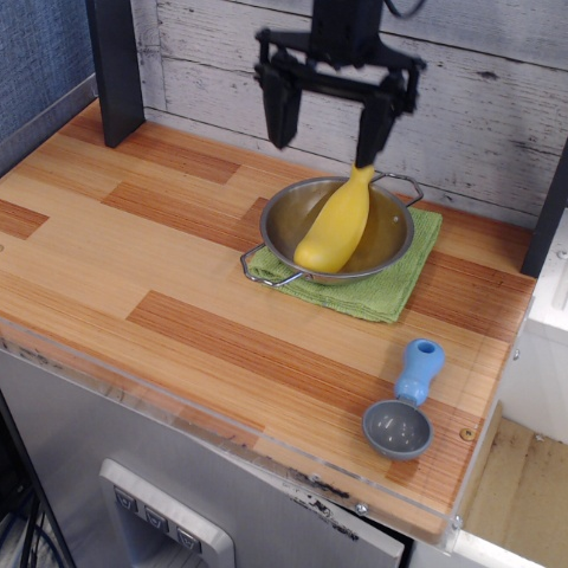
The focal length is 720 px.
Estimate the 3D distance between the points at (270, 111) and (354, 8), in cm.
8.3
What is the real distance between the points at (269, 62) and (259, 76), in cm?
1.3
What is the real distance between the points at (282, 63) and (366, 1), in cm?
6.2
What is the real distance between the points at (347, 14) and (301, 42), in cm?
4.0
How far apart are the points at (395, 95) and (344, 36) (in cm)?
4.5
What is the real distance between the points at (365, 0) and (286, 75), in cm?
6.3
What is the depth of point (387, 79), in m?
0.408
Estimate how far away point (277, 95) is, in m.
0.432
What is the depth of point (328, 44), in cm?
40.2
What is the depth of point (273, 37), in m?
0.425
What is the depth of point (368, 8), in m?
0.397
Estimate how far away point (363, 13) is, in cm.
39.1
